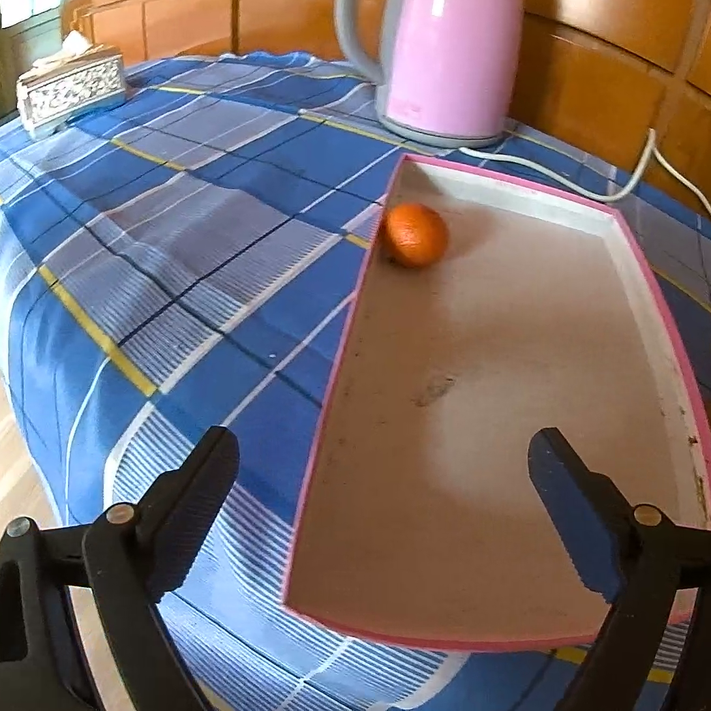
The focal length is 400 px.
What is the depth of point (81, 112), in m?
0.403
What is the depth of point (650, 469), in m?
0.164
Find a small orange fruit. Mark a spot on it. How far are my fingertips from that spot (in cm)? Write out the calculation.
Where the fingertips would meet: pixel (381, 421), depth ≈ 13.1 cm
Small orange fruit: pixel (416, 232), depth ≈ 22.0 cm
Ahead = object depth - fingertip depth = 22.0 - 13.1 = 8.9 cm
Right of the fingertips ≈ 1.9 cm
Down from the fingertips ≈ -8.2 cm
Straight-line distance = √(ahead² + right² + down²) = √(8.9² + 1.9² + (-8.2)²) = 12.2 cm
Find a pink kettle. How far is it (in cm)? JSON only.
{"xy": [449, 47], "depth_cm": 30.6}
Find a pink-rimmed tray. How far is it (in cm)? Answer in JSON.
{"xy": [426, 541], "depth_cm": 13.8}
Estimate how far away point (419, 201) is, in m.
0.293
